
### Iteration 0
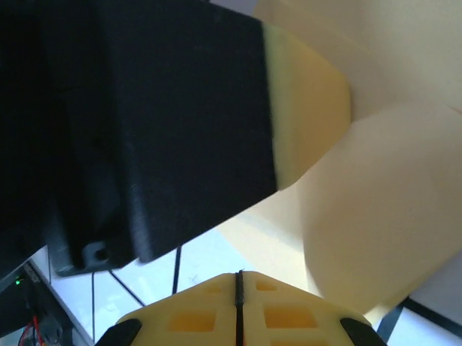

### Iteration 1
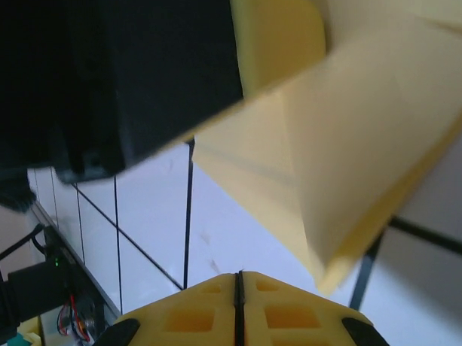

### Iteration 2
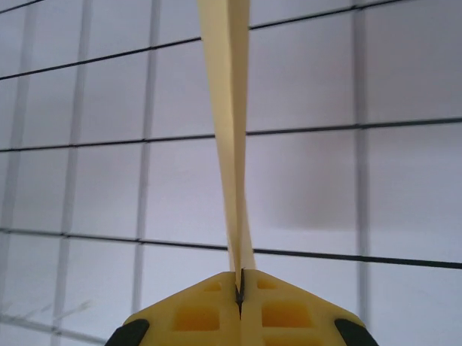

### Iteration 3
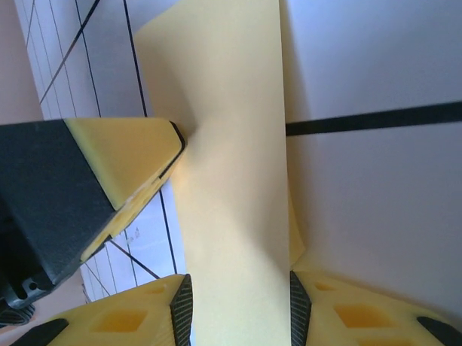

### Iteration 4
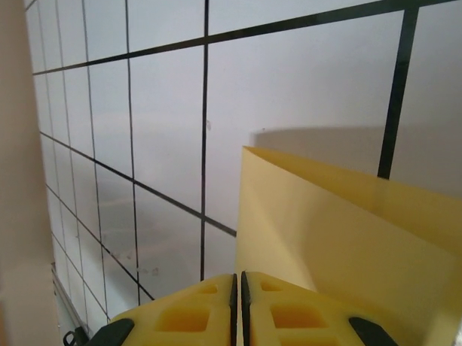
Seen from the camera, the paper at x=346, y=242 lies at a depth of 11.0 cm.
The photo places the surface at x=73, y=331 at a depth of 52.0 cm.
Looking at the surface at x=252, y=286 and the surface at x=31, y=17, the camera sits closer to the surface at x=252, y=286.
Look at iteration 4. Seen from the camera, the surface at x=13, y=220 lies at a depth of 57.6 cm.
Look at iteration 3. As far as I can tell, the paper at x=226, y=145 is 11.8 cm from the camera.
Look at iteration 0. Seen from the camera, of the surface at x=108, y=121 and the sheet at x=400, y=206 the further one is the sheet at x=400, y=206.
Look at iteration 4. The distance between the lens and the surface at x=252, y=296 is 7.2 cm.
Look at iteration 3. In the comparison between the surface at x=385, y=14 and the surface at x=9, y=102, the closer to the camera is the surface at x=385, y=14.
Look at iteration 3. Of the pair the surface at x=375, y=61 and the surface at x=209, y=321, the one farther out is the surface at x=209, y=321.
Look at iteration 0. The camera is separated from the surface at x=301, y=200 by 10.7 cm.
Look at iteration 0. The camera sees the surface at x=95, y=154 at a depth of 6.3 cm.
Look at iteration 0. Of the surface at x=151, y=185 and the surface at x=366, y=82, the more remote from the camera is the surface at x=366, y=82.
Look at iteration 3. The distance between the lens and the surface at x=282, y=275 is 10.6 cm.
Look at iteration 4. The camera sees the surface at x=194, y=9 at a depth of 16.1 cm.
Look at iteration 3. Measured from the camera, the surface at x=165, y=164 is 11.8 cm away.
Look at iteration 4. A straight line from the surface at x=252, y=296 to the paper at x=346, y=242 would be 5.3 cm long.
